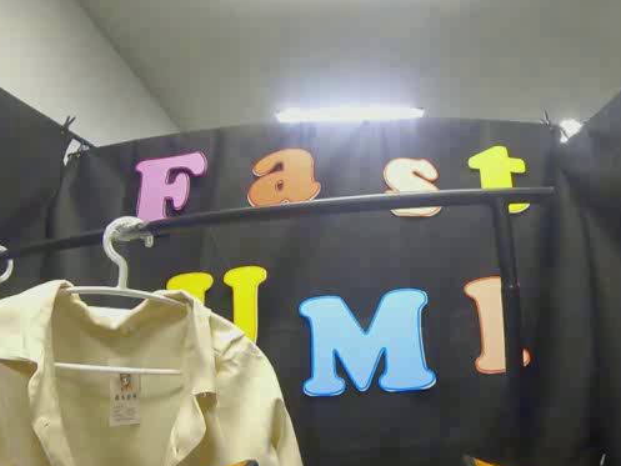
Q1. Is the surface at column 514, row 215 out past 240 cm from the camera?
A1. nope

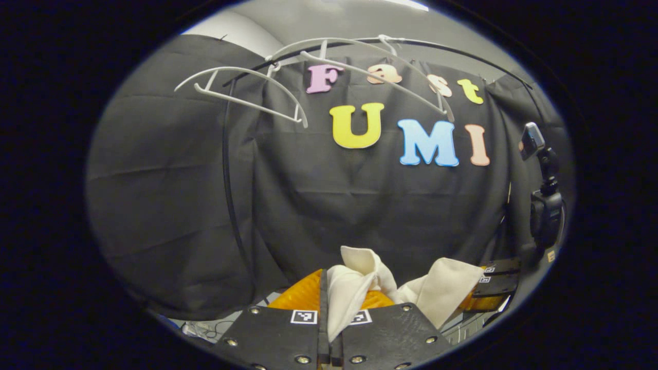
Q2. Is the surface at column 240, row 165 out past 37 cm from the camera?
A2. yep

